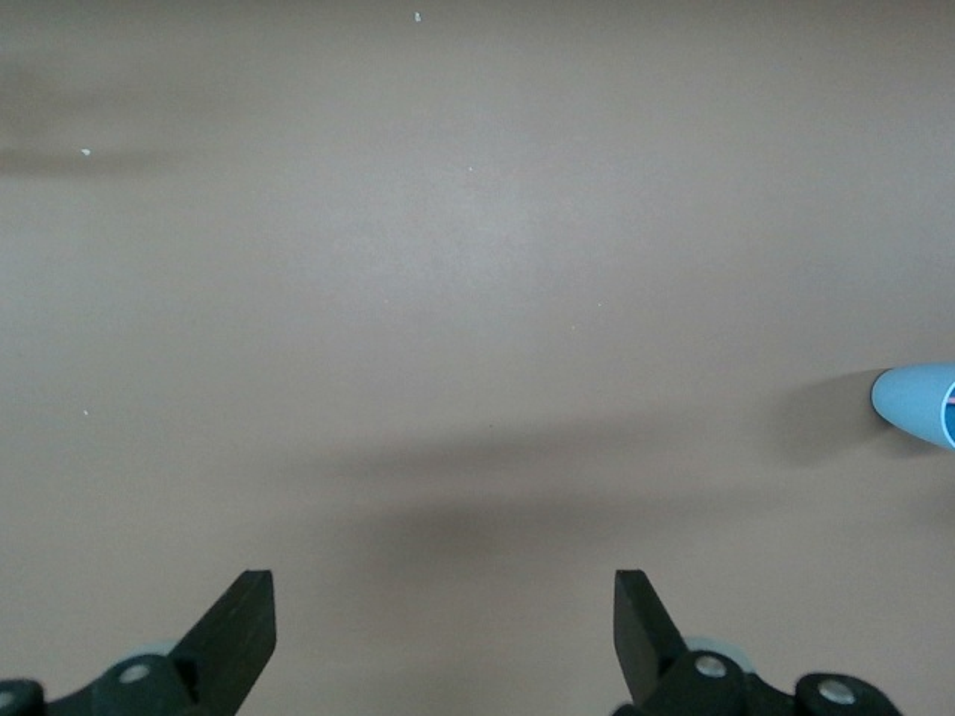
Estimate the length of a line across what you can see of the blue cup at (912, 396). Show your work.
Physical span ~ 6.7 cm
Edges: (912, 366), (912, 436)
Apparent span = 436 - 366 = 70 px
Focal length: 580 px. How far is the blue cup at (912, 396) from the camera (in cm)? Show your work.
Depth = focal length * physical span / apparent span = 580 * 6.7 / 70 = 55.5 cm
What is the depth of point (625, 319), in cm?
56.6
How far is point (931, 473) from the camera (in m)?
0.587
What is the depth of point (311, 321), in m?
0.562
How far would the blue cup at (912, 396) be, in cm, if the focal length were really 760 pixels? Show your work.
Depth = focal length * physical span / apparent span = 760 * 6.7 / 70 = 72.7 cm
